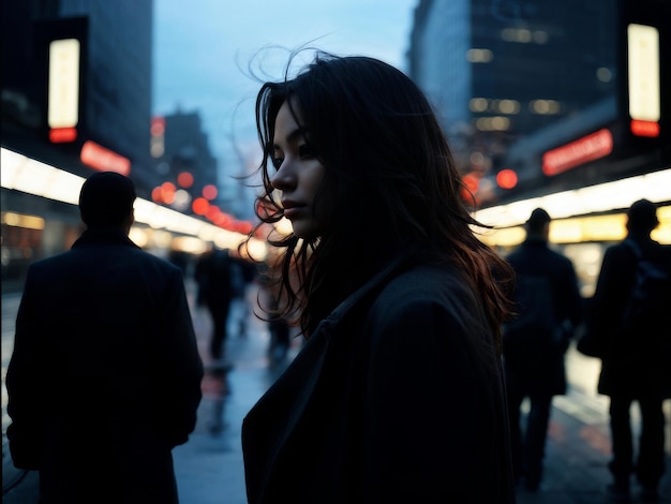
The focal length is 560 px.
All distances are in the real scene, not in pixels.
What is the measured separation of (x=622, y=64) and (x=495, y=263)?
961 centimetres

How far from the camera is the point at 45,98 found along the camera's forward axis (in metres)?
9.26

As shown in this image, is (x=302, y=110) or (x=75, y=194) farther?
(x=75, y=194)

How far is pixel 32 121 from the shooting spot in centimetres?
2119

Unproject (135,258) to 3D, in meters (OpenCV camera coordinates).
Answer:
(-0.90, 0.03, 2.52)

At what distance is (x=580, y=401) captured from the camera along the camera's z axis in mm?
7094

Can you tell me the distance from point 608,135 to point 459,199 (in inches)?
785

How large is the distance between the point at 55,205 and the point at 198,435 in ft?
10.4

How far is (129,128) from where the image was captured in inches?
1983

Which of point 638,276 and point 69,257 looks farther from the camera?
point 638,276

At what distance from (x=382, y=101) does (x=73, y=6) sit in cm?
2290

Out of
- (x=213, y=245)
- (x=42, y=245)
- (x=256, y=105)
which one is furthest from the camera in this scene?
(x=213, y=245)

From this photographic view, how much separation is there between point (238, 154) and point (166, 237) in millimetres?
22702

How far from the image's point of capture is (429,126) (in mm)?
1252

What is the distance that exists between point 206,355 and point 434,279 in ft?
32.8

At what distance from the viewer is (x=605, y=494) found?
4.23 metres

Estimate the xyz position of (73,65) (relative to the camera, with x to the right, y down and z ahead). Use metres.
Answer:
(-4.47, -3.17, 9.50)

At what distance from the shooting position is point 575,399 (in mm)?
7203

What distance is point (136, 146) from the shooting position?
53688 millimetres

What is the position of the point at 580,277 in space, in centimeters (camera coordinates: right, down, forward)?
(553, 57, 1259)

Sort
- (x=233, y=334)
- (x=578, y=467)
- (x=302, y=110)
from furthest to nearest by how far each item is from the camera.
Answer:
(x=233, y=334)
(x=578, y=467)
(x=302, y=110)

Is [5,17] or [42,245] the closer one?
[42,245]

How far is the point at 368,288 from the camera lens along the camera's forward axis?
1.04 m
